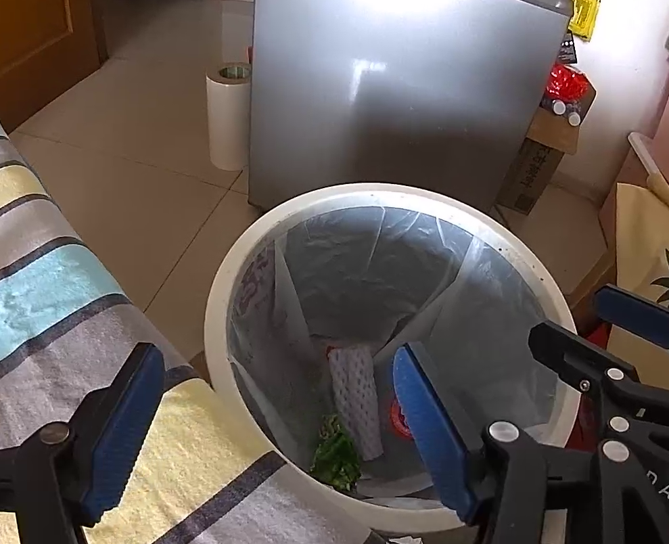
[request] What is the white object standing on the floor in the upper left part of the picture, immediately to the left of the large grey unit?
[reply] It is an upright white roll of material.
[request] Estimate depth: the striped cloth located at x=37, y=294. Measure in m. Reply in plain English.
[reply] 0.164 meters.
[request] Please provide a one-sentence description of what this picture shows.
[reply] The picture shows a gripper with blue-padded fingers above a lined waste bin containing a few discarded items, with a striped fabric to the left and a grey, box-shaped unit standing on a tiled floor behind.
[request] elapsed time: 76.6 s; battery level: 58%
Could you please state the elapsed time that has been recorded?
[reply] The recorded elapsed time is 76.6 s.
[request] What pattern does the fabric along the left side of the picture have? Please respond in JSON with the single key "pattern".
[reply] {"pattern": "striped"}
